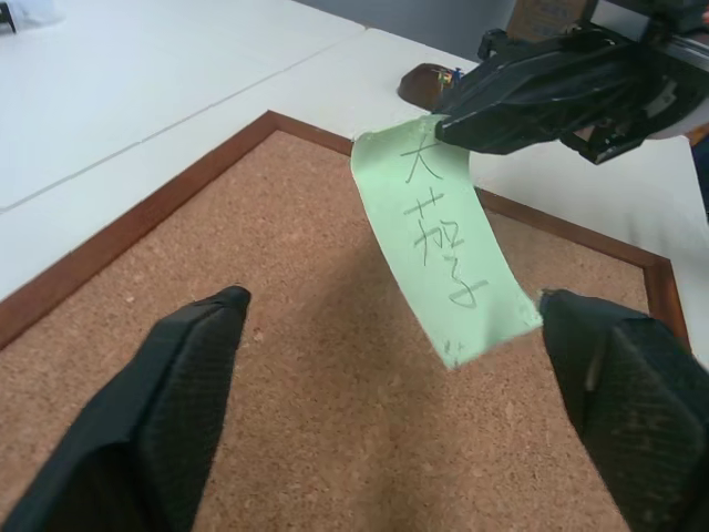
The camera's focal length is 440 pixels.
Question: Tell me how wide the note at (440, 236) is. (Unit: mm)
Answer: Something like 35 mm.

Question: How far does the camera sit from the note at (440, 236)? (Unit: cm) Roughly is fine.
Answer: Depth: 13 cm.

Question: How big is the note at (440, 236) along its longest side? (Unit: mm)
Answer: Maybe 76 mm.

